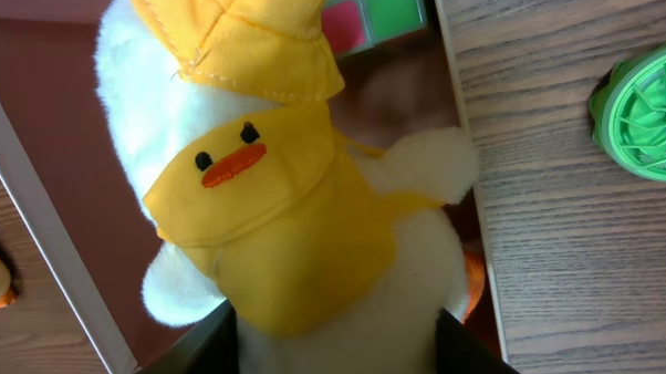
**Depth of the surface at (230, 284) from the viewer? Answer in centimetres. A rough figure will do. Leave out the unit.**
7

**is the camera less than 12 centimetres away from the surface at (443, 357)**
yes

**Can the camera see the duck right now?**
yes

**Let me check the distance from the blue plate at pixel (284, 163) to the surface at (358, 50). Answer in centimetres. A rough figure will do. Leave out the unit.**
not visible

